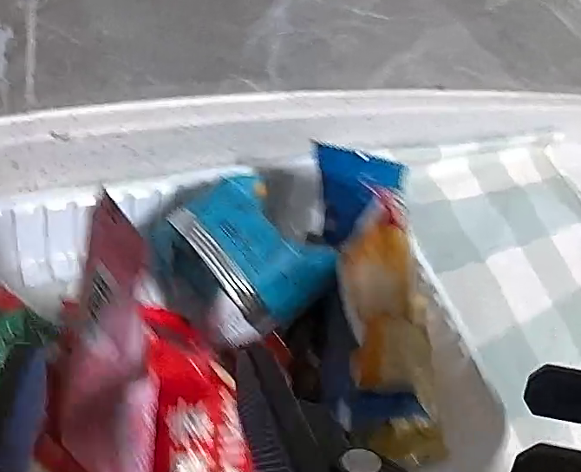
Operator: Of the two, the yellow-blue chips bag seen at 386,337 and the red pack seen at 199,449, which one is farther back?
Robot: The yellow-blue chips bag.
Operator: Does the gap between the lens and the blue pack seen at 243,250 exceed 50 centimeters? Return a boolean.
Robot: False
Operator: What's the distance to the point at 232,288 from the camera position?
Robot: 25.3 centimeters.
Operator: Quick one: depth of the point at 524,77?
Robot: 49.1 centimeters.
